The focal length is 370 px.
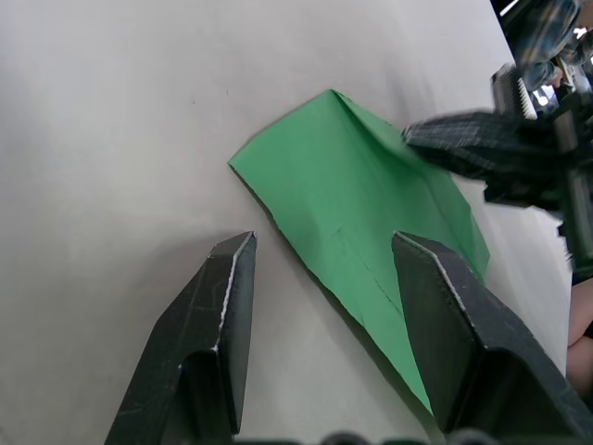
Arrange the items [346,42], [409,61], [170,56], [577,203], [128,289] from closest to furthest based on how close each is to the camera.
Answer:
[128,289], [170,56], [577,203], [346,42], [409,61]

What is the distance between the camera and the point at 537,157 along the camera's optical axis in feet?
0.552

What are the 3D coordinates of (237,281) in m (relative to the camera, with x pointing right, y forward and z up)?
(-0.012, 0.073, -0.012)

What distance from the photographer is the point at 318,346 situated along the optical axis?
12.0 centimetres

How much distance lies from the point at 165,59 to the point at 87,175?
0.049 meters

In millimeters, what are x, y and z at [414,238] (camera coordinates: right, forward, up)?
(30, 92, -4)

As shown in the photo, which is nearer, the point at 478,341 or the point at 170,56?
the point at 478,341

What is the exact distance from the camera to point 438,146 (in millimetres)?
164

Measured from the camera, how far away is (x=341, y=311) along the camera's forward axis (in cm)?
13.2

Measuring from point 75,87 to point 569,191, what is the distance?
198 millimetres

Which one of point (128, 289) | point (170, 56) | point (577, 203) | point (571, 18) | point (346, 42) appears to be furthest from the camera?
point (571, 18)

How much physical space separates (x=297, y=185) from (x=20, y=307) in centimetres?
8.5

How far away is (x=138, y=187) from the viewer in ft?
0.321

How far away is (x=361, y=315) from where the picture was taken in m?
0.130

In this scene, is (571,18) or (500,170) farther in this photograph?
(571,18)

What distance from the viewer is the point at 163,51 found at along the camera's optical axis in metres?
0.117

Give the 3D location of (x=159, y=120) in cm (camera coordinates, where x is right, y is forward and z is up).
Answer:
(-4.1, 10.8, 3.0)

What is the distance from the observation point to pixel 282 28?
164 mm

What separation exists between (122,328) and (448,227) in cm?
17.9

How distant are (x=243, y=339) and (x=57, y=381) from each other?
40 mm

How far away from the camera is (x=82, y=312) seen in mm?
82

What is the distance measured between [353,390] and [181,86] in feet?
0.380
